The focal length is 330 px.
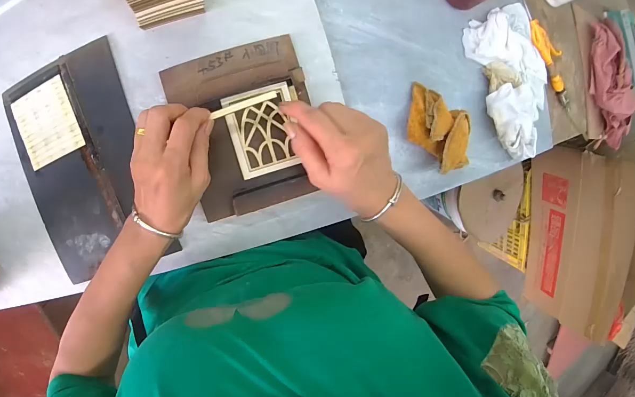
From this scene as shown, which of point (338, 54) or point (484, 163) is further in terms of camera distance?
point (484, 163)

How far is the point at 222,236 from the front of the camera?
14.19 inches

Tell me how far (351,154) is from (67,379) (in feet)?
1.192

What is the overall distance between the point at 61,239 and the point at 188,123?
0.235 meters

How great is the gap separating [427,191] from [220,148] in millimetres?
270

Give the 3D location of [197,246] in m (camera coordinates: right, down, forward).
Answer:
(-0.137, 0.056, 0.355)

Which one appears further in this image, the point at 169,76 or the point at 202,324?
the point at 169,76

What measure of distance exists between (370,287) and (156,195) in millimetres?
202

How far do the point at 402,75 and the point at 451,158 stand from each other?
0.116 meters

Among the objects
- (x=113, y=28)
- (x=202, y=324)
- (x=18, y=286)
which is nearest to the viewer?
(x=202, y=324)

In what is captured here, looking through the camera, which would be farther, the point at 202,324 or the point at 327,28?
the point at 327,28

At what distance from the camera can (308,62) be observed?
1.121 ft

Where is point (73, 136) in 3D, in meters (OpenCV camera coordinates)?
(-0.263, -0.070, 0.281)

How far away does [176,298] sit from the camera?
33.7 centimetres

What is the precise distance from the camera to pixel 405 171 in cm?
40.6

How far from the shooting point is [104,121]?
292 millimetres

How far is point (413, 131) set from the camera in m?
0.376

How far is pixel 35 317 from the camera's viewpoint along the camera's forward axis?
1.700 ft

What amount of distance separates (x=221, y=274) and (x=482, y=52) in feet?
1.515

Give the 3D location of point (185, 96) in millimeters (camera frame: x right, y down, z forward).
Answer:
(-131, -105, 302)

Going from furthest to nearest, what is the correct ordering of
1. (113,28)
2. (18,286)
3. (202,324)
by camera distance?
1. (18,286)
2. (113,28)
3. (202,324)

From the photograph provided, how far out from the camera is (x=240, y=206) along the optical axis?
33.7 cm

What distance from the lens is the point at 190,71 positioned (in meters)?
0.303
